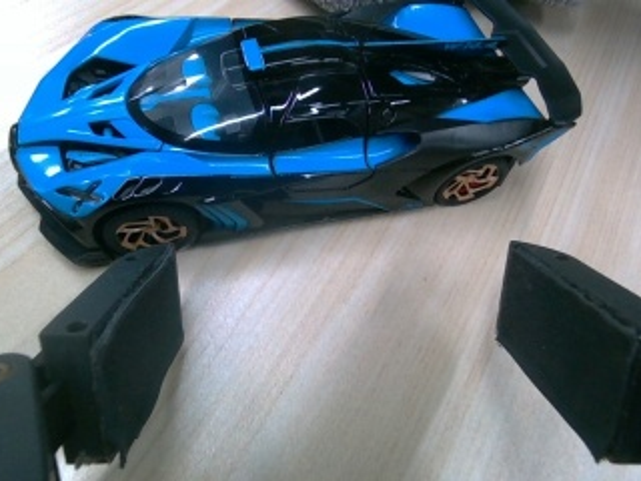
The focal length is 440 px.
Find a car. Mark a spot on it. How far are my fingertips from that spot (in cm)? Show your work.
Where the fingertips would meet: pixel (333, 269), depth ≈ 11.4 cm
Car: pixel (213, 127), depth ≈ 10.7 cm
Ahead = object depth − fingertip depth = 10.7 − 11.4 = -0.7 cm
Right of the fingertips ≈ -3.0 cm
Down from the fingertips ≈ -3.5 cm
Straight-line distance = √(ahead² + right² + down²) = √((-0.7)² + (-3.0)² + (-3.5)²) = 4.7 cm
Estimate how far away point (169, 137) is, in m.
0.11
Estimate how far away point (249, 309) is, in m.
0.11
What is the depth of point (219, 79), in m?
0.11
